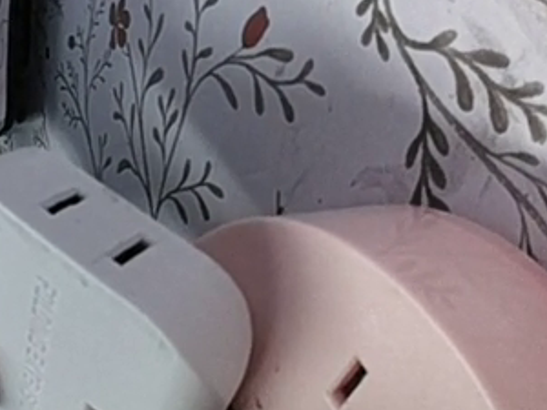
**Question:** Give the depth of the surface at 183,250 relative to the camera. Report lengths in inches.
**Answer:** 3.4in.

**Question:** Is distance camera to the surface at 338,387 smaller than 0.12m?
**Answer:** Yes.

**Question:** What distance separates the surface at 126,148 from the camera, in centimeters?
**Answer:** 19.9cm.

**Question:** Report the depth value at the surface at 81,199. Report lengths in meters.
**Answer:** 0.088m.

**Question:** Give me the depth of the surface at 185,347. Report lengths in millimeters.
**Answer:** 76mm.

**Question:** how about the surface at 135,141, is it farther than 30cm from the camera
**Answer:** No.

